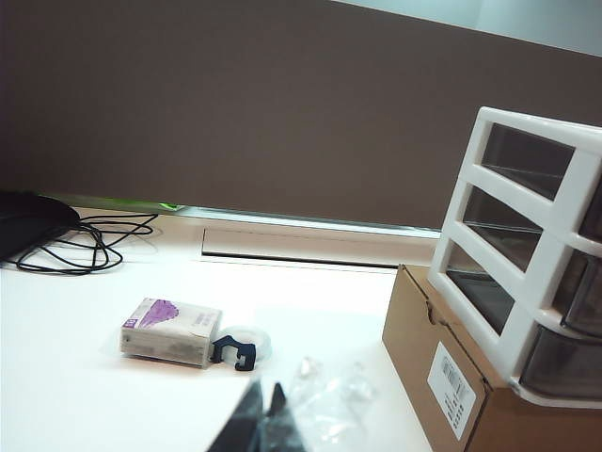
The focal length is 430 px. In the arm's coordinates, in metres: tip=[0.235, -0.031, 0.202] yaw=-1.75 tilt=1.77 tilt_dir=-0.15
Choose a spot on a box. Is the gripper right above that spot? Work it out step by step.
Box: pixel (485, 418)
Spot straight below the gripper: below the picture
Gap right in the picture ≈ 0.137 m
Gap up in the picture ≈ 0.145 m
Picture right, in the arm's axes = (cos(yaw), sin(yaw)) = (cos(-1.75), sin(-1.75)) = (-0.178, -0.984)
Picture up, in the arm's axes = (-sin(yaw), cos(yaw)) = (0.984, -0.178)
Move = gap right · picture right + gap up · picture up = 0.137 · (-0.178, -0.984) + 0.145 · (0.984, -0.178) = (0.118, -0.161) m
Goal = tip + move = (0.235, -0.031) + (0.118, -0.161) = (0.353, -0.192) m
Distance to move = √(0.118² + (-0.161)²) = 0.200 m
Lined up (within 0.02 m)? 0.200 ≥ 0.02, so no
